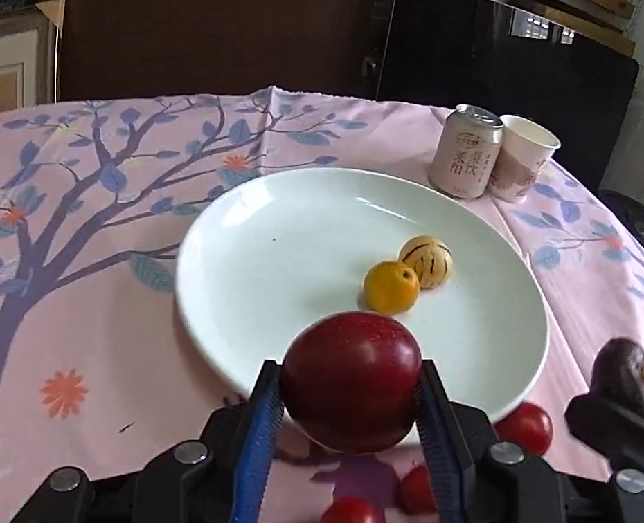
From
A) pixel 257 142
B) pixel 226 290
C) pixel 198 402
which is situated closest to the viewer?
pixel 198 402

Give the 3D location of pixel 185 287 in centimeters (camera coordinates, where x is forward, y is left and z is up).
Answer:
(24.4, 8.1, -1.5)

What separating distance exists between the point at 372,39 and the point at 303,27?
19.1cm

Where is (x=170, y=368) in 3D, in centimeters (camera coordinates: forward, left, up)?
(23.6, 9.0, -6.3)

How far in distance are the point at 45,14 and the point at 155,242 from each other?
93.3cm

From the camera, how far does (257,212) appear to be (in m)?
0.330

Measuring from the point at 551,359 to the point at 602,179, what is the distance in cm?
149.8

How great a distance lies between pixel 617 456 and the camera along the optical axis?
0.095m

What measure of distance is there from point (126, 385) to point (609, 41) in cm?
163.5

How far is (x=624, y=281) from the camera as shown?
1.150 ft

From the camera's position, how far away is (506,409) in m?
0.204

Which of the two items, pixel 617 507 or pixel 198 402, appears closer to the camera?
pixel 617 507

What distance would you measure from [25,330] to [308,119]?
404mm

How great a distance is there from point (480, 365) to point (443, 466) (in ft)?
0.654

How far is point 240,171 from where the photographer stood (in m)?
0.410

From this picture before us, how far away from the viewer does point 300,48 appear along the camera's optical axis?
1020mm

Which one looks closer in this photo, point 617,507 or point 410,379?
point 617,507

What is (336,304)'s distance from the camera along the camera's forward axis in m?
0.292

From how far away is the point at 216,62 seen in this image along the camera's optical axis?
0.994m

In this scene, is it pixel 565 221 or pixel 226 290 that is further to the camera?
pixel 565 221

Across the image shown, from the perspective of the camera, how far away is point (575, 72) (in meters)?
1.085

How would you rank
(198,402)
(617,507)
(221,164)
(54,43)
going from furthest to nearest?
(54,43), (221,164), (198,402), (617,507)

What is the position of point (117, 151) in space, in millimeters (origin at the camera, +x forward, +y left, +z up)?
(410, 221, 118)
